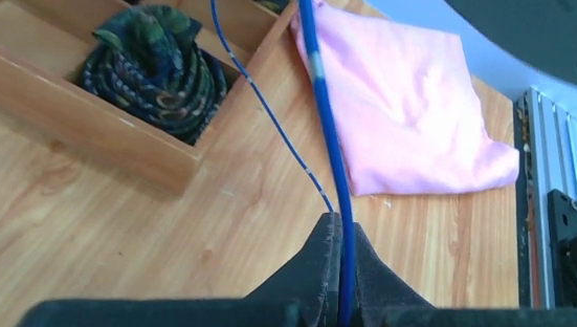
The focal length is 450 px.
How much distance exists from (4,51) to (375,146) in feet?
0.842

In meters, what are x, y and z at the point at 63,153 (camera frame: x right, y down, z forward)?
(-0.138, -0.006, 0.297)

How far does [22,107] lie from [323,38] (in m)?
0.253

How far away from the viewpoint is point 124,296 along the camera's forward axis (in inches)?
10.31

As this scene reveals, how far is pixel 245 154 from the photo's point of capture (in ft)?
1.161

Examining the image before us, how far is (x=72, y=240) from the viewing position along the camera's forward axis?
26.9 cm

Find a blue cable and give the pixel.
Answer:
[328, 125]

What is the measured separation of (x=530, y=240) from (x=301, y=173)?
260 mm

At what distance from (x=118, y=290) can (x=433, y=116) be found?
31.1cm

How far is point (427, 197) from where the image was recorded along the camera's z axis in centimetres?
40.9

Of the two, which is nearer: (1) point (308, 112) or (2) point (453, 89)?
(1) point (308, 112)

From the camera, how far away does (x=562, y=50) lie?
0.198 ft

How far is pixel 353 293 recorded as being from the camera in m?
0.084

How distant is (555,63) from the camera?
62mm

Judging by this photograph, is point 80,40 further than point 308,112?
No

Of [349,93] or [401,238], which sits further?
[349,93]

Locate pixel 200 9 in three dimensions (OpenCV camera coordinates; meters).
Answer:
(-0.075, -0.133, 0.406)

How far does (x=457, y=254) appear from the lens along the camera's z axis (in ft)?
1.253
